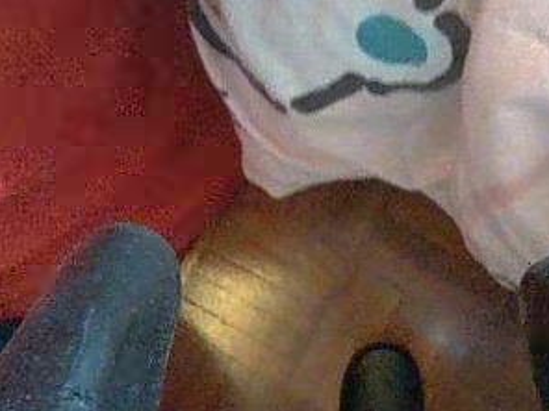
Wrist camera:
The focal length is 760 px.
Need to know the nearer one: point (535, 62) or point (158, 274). Point (158, 274).
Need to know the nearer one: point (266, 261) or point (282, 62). Point (282, 62).
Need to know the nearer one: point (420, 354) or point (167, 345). Point (167, 345).
